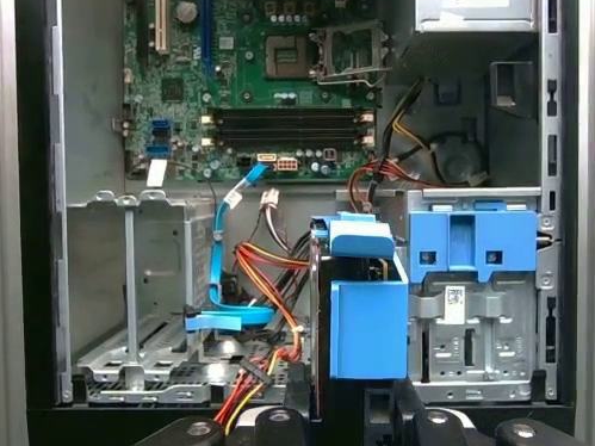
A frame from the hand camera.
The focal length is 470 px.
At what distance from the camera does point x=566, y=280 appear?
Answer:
Around 295mm.
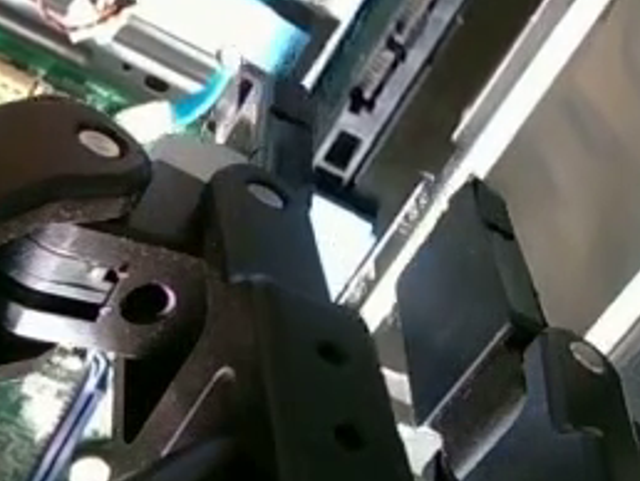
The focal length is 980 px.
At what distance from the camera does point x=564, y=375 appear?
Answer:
Around 117mm.
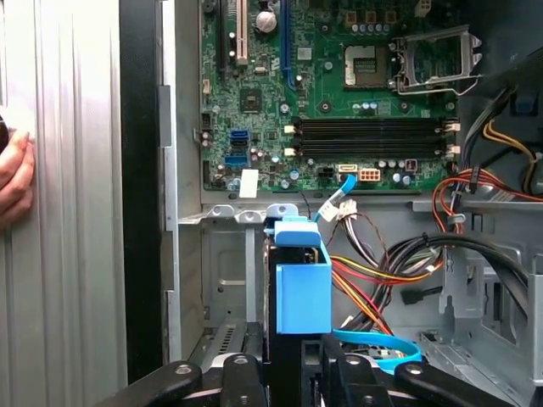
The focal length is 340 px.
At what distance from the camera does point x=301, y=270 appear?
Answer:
Around 125mm.
